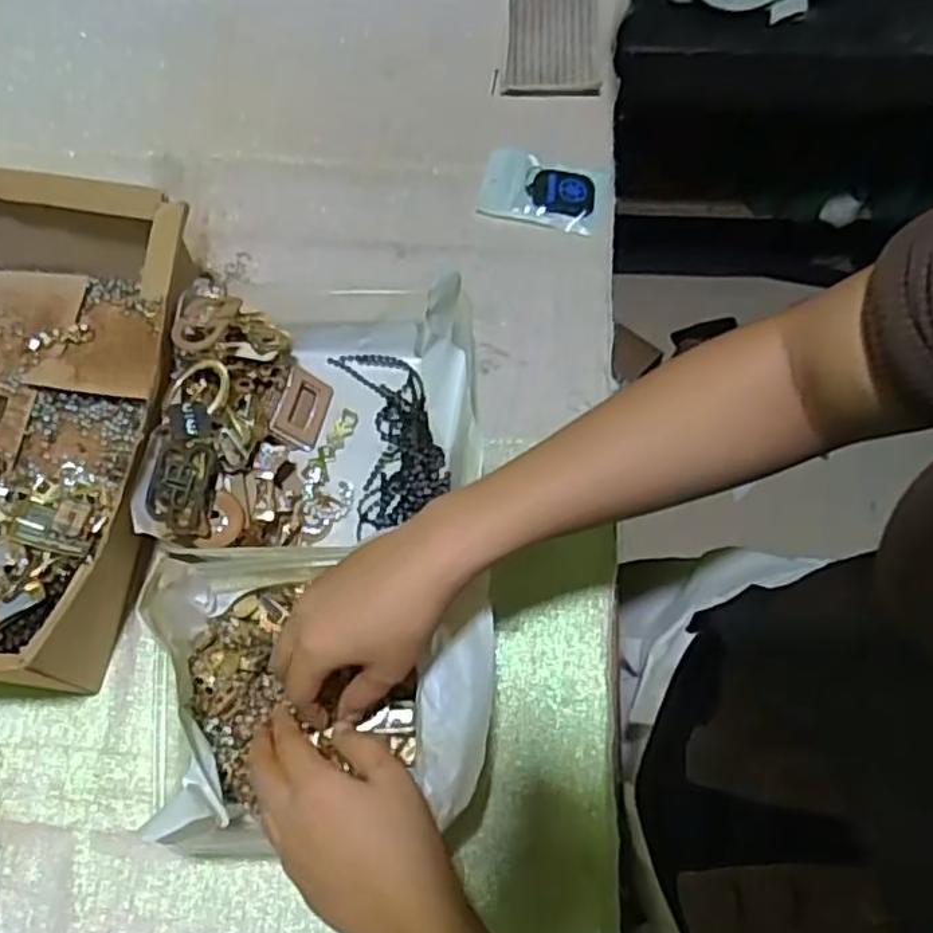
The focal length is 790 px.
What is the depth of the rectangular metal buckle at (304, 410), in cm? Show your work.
Edge pixels: (315, 374), (287, 445)
True size ≈ 5.6 cm
Apparent size = √((315 − 287)² + (445 − 374)²) = 76 px
Distance from the camera = focal length × true size ÷ apparent size = 790 × 5.6 ÷ 76 = 58.2 cm
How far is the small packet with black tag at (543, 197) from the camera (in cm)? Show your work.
Edge pixels: (482, 178), (610, 206)
True size ≈ 10.6 cm
Apparent size = √((610 − 482)² + (206 − 178)²) = 131 px
Distance from the camera = focal length × true size ÷ apparent size = 790 × 10.6 ÷ 131 = 63.9 cm
